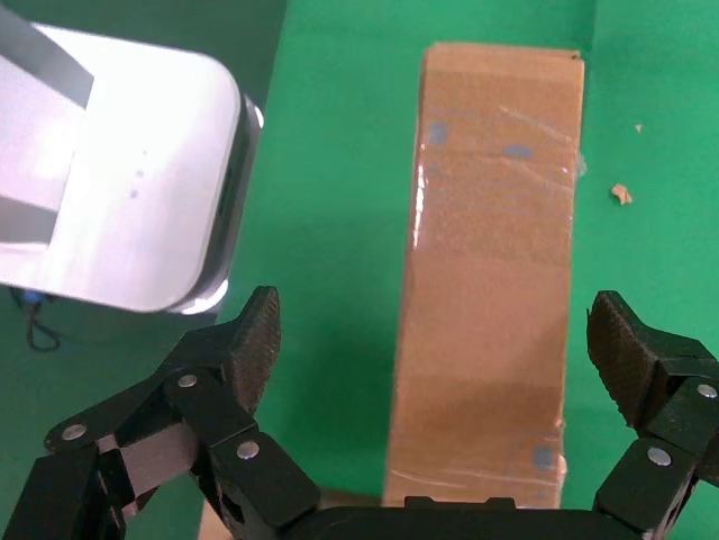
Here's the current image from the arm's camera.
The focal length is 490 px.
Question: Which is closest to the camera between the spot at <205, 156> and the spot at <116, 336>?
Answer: the spot at <205, 156>

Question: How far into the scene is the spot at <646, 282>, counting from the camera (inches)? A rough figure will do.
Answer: approximately 15 inches

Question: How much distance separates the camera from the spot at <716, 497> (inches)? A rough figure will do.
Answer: approximately 13 inches

